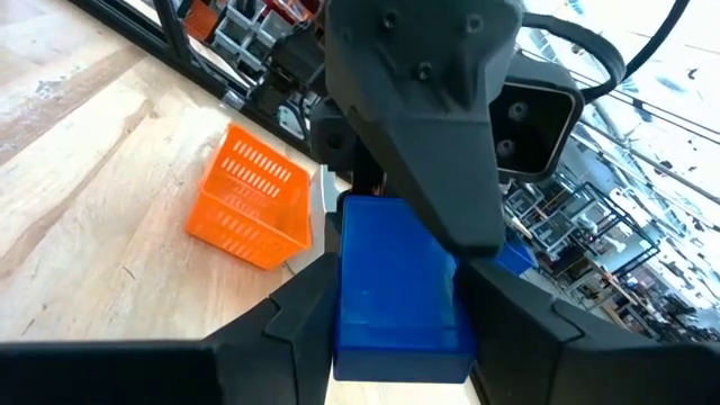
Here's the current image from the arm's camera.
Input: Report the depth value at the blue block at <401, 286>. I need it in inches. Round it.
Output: Roughly 4 in.
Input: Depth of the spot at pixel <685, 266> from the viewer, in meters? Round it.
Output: I'd estimate 4.01 m.
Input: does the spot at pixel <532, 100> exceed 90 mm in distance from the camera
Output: yes
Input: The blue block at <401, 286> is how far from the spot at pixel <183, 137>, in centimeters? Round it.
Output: Looks like 41 cm.
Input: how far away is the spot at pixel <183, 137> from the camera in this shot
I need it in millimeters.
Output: Approximately 427 mm.
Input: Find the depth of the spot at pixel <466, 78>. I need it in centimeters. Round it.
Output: 10 cm.
